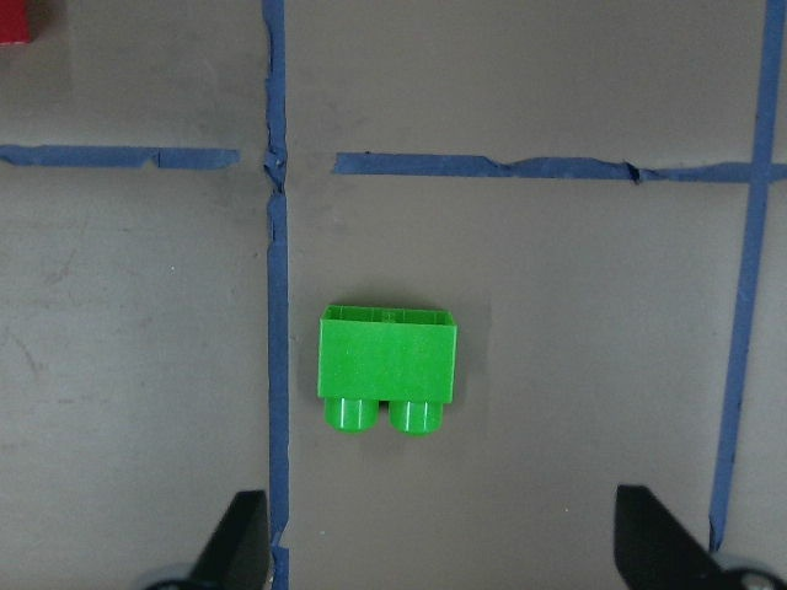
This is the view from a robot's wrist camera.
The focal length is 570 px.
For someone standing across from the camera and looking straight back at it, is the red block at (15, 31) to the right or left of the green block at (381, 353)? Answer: right
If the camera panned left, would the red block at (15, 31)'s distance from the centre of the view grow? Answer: no
